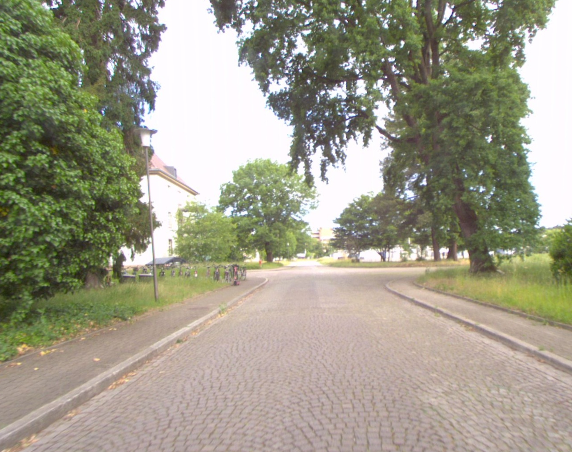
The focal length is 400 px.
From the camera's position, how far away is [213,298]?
1715cm

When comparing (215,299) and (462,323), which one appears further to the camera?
(215,299)

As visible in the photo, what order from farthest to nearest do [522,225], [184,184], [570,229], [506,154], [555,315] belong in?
1. [184,184]
2. [506,154]
3. [522,225]
4. [570,229]
5. [555,315]

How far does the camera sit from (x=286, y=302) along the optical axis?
565 inches

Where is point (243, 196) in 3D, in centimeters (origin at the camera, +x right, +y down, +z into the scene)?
(-592, -437, 6387)

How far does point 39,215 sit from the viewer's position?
6.90m

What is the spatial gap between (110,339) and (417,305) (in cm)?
854

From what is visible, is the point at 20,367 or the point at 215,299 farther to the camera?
the point at 215,299

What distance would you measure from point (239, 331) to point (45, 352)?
3692 millimetres

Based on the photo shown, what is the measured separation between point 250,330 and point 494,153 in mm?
13027

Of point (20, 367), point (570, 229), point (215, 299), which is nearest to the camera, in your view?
point (20, 367)

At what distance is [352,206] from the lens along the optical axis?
217 feet

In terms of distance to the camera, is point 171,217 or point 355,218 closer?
point 171,217

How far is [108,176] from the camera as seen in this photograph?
924 centimetres

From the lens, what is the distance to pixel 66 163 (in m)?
7.84

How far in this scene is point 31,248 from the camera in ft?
23.6

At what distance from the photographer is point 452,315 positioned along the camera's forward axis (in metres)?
9.75

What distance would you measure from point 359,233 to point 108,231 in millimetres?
57361

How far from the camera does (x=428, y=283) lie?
17540 millimetres

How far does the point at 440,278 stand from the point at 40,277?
17.0m

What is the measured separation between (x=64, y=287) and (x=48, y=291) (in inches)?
11.4

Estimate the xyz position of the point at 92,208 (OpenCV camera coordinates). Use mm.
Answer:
(-3646, -299, 8440)

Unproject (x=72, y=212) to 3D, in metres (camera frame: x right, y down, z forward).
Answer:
(-3.69, -0.21, 7.76)
